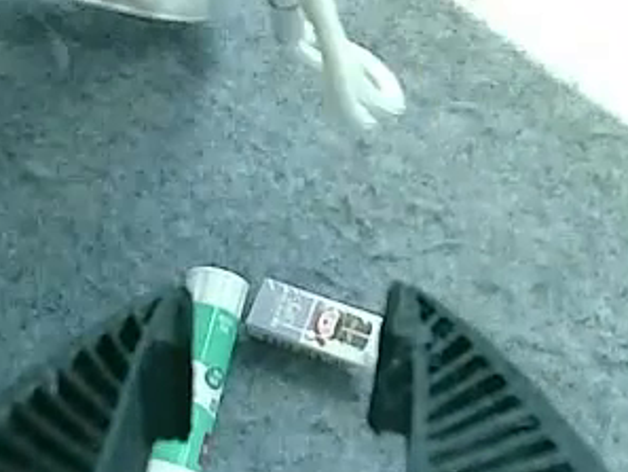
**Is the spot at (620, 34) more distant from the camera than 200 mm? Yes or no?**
Yes.

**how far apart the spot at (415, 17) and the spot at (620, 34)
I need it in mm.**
76

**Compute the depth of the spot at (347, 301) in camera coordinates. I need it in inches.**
12.1

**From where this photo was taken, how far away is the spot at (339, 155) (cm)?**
33.2

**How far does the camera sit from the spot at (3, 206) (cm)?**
31.9

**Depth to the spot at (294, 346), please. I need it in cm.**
29.2

